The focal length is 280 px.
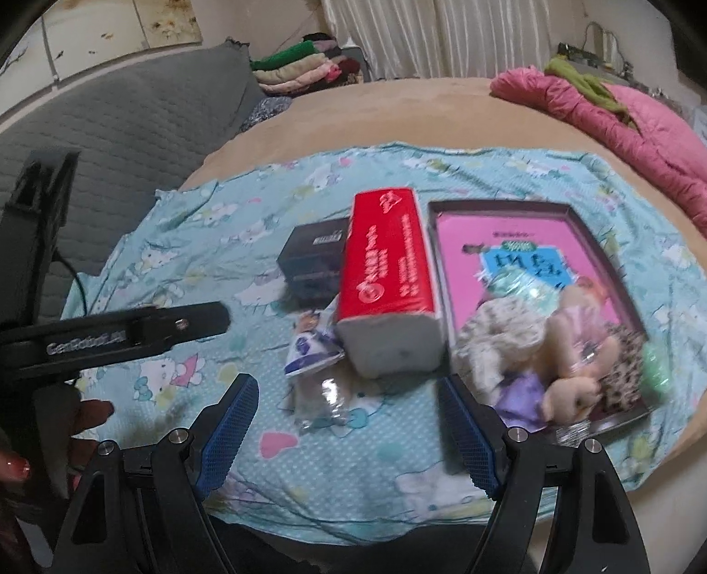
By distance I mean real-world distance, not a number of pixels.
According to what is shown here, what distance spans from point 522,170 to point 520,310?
39.6cm

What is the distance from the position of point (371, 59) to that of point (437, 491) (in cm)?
296.2

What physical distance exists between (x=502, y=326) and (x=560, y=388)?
72 mm

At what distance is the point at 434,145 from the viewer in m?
0.57

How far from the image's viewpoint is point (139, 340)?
0.302 ft

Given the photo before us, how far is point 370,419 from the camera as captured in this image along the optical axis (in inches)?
8.73

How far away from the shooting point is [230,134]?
1.11 metres

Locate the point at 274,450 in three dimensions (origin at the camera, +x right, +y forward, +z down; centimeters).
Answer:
(-6.9, 21.1, 14.2)

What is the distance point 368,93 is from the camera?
45.42 inches

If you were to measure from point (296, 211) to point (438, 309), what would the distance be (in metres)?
0.36

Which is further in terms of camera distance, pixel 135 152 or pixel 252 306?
pixel 135 152

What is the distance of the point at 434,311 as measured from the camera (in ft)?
0.61

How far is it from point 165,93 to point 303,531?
132.7 centimetres

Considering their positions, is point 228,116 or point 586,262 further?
point 228,116

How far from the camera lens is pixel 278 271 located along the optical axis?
0.38 m

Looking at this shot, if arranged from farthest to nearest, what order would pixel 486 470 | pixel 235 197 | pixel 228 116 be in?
pixel 228 116, pixel 235 197, pixel 486 470

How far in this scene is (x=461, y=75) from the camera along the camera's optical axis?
2.03m

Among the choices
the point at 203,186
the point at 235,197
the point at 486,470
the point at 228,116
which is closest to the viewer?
the point at 486,470

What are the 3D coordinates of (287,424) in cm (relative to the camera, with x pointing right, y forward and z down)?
(-5.9, 22.8, 12.3)

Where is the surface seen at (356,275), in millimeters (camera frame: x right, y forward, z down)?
(2, 220, -9)

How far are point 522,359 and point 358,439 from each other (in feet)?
0.47

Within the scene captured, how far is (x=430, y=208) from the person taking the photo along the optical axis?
34.8cm

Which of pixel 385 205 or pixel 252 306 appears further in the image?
pixel 252 306
